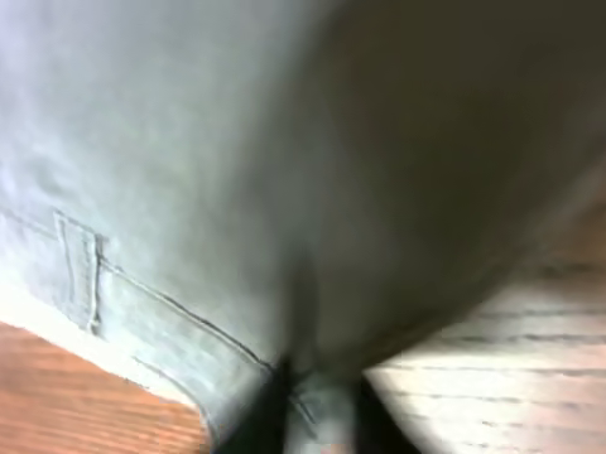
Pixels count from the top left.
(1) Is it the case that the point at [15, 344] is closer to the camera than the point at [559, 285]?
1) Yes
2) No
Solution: 2
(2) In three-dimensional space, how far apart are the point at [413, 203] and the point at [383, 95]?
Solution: 0.8 in
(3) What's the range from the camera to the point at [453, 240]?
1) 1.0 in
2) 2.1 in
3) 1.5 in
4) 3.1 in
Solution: 4
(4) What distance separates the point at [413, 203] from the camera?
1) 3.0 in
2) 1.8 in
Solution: 1
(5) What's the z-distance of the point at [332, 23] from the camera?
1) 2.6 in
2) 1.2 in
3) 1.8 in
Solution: 1
